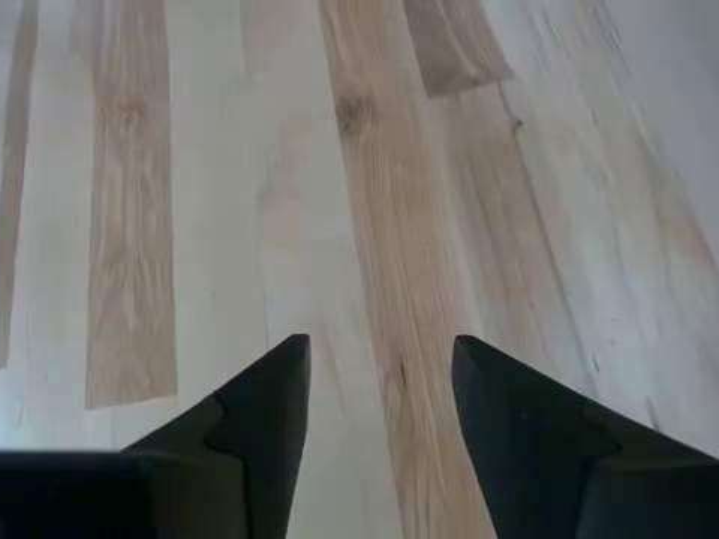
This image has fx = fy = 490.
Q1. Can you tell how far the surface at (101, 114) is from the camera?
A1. 26.1 centimetres

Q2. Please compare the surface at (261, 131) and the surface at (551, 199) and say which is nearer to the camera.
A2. the surface at (551, 199)

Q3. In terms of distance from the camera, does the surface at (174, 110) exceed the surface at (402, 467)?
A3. yes

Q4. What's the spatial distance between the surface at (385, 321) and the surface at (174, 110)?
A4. 16.1 centimetres

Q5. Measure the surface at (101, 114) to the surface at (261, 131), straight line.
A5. 9.9 centimetres

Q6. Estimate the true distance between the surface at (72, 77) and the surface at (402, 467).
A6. 27.7 centimetres

